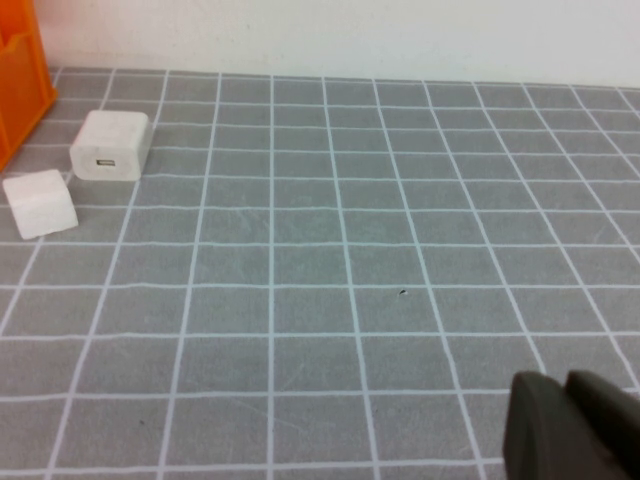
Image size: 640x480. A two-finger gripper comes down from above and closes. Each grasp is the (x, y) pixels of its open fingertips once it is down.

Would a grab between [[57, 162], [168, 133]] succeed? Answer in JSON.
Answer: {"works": true}

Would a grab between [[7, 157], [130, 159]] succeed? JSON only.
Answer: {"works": false, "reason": "finger_hits_object"}

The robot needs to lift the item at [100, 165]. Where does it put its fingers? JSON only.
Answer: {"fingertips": [[65, 138], [170, 168]]}

